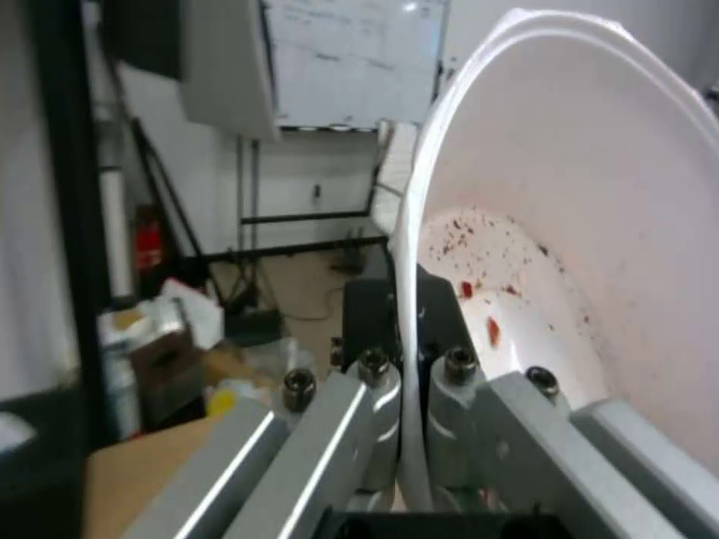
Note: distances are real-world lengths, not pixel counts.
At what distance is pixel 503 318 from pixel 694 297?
103 millimetres

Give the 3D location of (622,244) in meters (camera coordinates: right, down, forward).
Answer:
(0.165, -0.012, 0.230)

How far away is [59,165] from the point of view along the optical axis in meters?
0.507

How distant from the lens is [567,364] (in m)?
0.227

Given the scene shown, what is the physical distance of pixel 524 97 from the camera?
0.663ft

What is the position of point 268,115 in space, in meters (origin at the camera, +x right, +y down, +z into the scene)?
(-0.372, -0.472, 1.513)

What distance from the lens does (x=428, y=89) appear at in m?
3.315

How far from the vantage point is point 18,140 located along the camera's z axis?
0.573 m

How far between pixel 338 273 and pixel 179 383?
223.6 cm

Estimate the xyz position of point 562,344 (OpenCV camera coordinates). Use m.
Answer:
(0.128, 0.036, 0.233)

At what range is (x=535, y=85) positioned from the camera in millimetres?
199

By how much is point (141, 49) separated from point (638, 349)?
508mm

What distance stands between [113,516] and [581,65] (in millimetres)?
614

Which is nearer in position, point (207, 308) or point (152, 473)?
point (152, 473)

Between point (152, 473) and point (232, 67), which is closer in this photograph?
point (152, 473)

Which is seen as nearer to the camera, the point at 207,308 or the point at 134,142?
the point at 207,308

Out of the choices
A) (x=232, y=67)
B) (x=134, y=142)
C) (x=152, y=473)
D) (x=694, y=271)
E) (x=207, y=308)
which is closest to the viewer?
(x=694, y=271)

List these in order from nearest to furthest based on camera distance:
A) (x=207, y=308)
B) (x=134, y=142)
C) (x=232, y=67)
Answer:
(x=232, y=67) < (x=207, y=308) < (x=134, y=142)

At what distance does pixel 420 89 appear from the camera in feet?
10.758

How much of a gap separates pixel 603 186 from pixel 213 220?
287.4 centimetres

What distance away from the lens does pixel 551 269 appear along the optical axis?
244 millimetres

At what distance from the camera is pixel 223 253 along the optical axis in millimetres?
2920

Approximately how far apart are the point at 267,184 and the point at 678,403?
2927 mm
